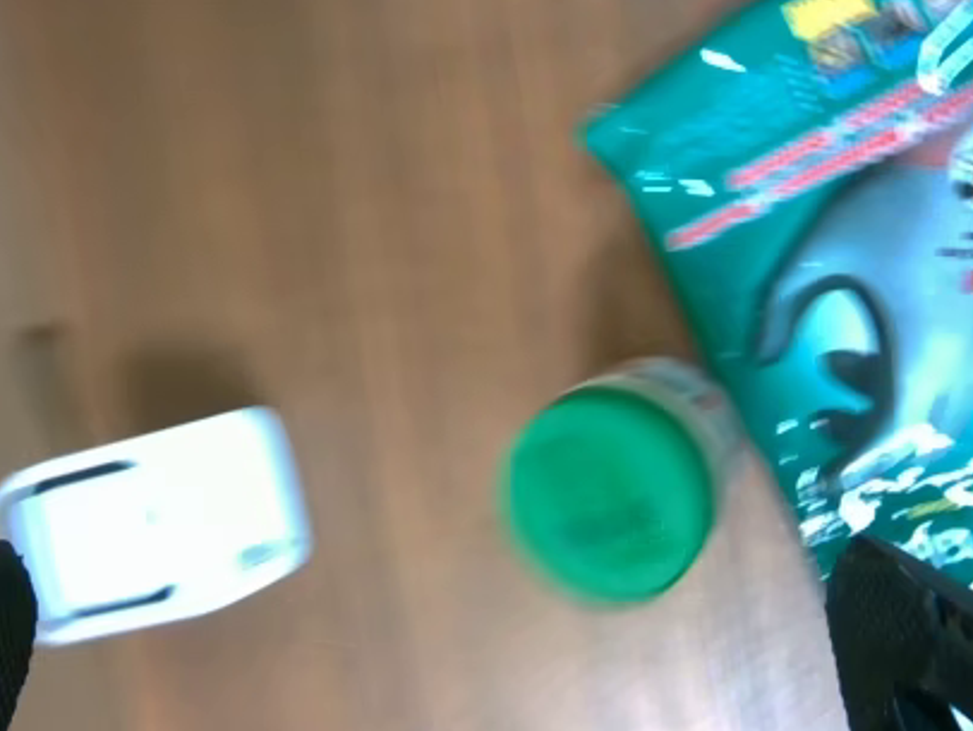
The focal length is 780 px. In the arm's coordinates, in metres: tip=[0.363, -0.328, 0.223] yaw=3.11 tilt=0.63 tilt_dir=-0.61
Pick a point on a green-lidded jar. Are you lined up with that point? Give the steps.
Green-lidded jar: at (609, 482)
Where the gripper would land if lowered vertically: (742, 343)
Gap right in the image ≈ -0.024 m
Gap up in the image ≈ -0.035 m
Image right, in the arm's axes = (cos(yaw), sin(yaw)) = (cos(3.11), sin(3.11)) = (-1.000, 0.032)
Image up, in the arm's axes = (-sin(yaw), cos(yaw)) = (-0.032, -1.000)
Move = gap right · image right + gap up · image up = -0.024 · (-1.000, 0.032) + (-0.035) · (-0.032, -1.000) = (0.025, 0.034) m
New position = tip + move = (0.363, -0.328) + (0.025, 0.034) = (0.388, -0.294) m
Distance to move = √(0.025² + 0.034²) = 0.042 m
Lined up (within 0.02 m)? 0.042 ≥ 0.02, so no
